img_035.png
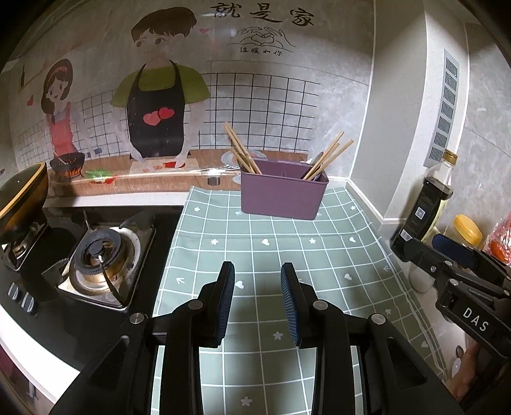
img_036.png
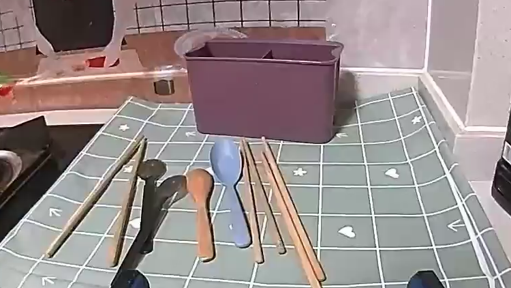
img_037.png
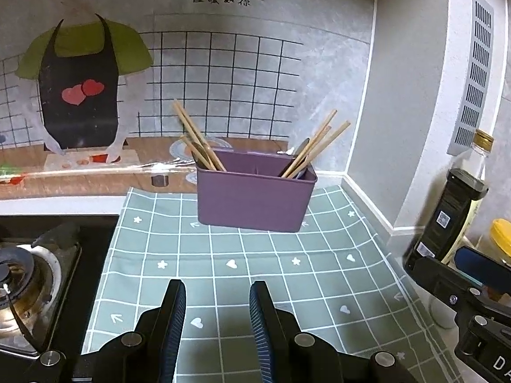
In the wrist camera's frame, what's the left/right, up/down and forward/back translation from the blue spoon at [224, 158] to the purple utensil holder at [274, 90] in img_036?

right by 52 millimetres; up by 79 millimetres; forward by 39 millimetres

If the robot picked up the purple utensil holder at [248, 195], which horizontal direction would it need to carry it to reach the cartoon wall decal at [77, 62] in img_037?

left

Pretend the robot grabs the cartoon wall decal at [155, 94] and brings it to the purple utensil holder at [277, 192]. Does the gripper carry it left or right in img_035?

right

